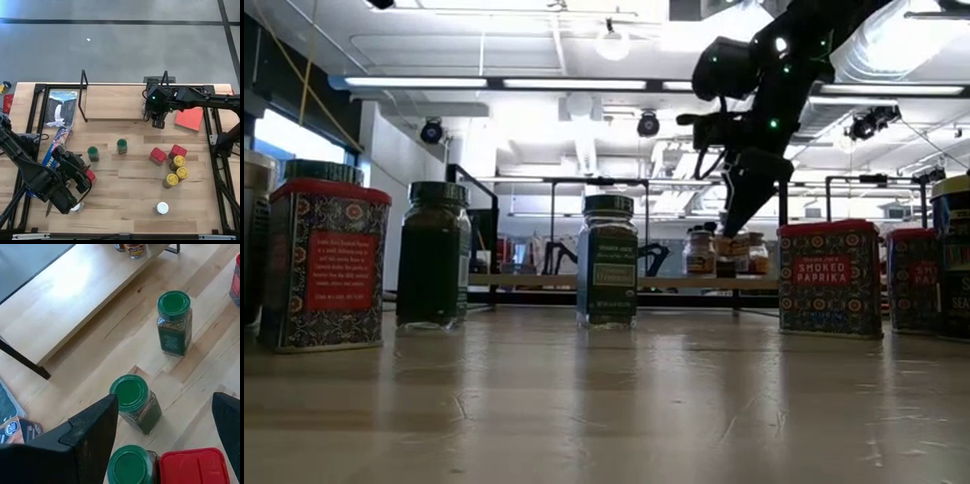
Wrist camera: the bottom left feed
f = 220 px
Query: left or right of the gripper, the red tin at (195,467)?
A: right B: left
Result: A: right
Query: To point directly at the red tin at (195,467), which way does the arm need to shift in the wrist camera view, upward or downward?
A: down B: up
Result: A: down
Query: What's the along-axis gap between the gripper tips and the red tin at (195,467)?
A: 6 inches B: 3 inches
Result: B: 3 inches
